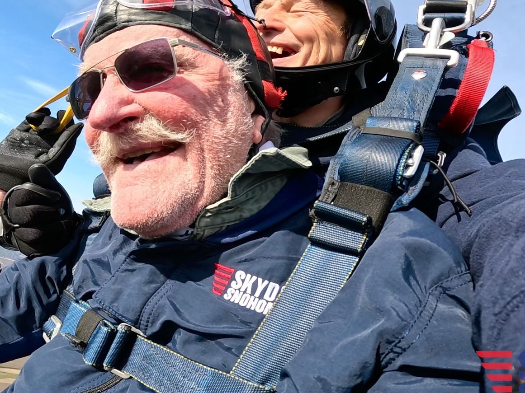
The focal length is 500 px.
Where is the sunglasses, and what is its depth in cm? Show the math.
Pixel: (130, 70)
Edges: (67, 98), (215, 51)
Span in the image = √((215 - 67)² + (98 - 51)²) = 155 px
Real span ≈ 12.7 cm
Distance from the camera = focal length × real span / span in the image = 500 × 12.7 / 155 = 41.0 cm
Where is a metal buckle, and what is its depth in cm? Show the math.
Pixel: (467, 11)
Edges: (417, 15), (474, 8)
Span in the image = √((474 - 417)² + (15 - 8)²) = 57 px
Real span ≈ 4.6 cm
Distance from the camera = focal length × real span / span in the image = 500 × 4.6 / 57 = 40.4 cm
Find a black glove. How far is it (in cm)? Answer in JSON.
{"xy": [29, 150], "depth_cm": 59.1}
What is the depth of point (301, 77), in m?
0.479
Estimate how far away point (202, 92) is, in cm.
41.6
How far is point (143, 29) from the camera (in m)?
0.438
